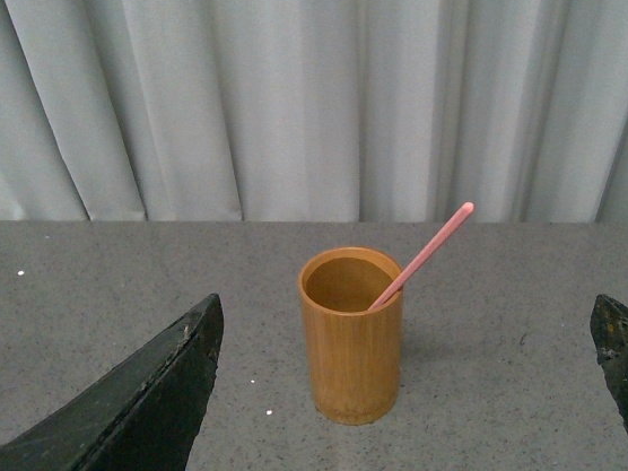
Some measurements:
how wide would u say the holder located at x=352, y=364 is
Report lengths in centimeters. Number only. 7.3
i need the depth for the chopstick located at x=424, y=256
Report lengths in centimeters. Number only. 30.3
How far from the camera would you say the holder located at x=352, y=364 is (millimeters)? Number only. 340
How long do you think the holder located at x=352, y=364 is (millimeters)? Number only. 148
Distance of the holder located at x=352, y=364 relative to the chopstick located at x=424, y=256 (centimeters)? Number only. 10.5
